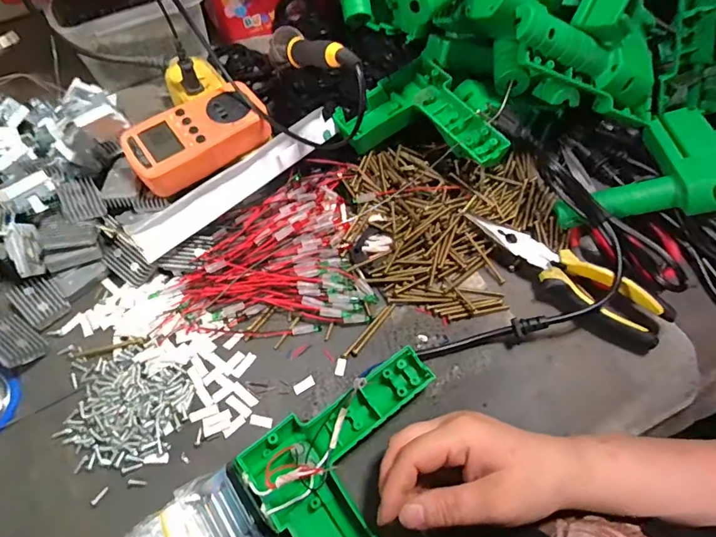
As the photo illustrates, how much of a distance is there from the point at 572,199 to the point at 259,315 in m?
0.298

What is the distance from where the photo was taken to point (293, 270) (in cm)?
40.4

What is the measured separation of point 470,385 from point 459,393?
11mm

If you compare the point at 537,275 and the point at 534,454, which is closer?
the point at 534,454

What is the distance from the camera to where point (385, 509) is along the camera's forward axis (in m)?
0.278

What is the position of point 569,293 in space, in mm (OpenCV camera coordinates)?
(182, 21, 390)

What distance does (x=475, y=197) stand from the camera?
446 mm

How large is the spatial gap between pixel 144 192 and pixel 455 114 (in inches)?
11.93

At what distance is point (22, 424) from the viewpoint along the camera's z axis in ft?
1.174

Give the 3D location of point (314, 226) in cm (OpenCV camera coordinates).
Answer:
(-4.1, -4.0, 42.7)

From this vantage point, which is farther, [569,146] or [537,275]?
[569,146]

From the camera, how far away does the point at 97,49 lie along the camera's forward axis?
513mm

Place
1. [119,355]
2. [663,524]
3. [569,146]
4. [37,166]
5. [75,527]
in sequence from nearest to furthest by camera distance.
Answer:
[663,524] → [75,527] → [119,355] → [37,166] → [569,146]

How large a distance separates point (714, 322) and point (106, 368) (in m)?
0.531

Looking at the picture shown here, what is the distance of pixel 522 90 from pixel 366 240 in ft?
0.697

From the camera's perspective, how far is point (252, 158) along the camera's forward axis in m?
0.440

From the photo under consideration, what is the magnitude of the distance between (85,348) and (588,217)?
0.453 m

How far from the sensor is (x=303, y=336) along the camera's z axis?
0.392 m

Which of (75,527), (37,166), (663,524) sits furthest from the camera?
(37,166)

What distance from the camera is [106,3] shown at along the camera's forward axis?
1.995ft

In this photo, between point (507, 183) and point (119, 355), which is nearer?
point (119, 355)

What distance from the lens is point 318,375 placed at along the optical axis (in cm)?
37.5

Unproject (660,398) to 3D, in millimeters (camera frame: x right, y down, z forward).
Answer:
(245, 106, 368)
